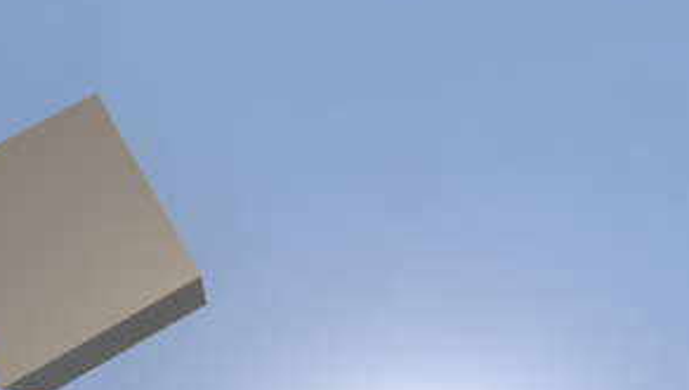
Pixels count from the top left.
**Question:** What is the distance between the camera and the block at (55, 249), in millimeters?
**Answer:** 195

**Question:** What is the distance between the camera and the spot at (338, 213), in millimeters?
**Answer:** 247

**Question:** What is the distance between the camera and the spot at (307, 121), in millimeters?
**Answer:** 252

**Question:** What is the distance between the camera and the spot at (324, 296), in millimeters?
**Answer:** 242

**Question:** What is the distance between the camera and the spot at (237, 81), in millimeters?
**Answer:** 252

